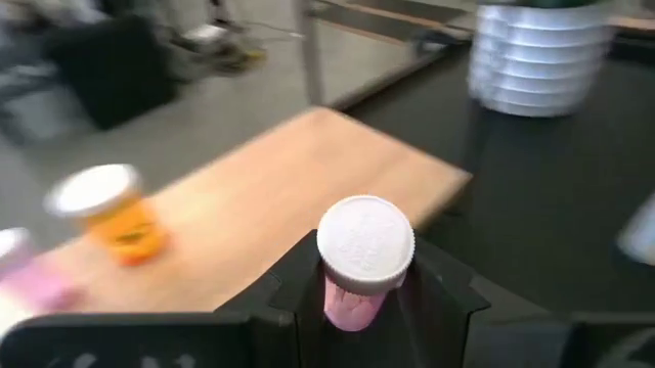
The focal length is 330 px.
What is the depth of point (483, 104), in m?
0.438
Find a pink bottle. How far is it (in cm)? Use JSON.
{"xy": [33, 281], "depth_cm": 20.7}
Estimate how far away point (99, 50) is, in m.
1.969
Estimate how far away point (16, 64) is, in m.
2.182
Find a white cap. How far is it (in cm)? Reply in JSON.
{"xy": [364, 236], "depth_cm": 8.8}
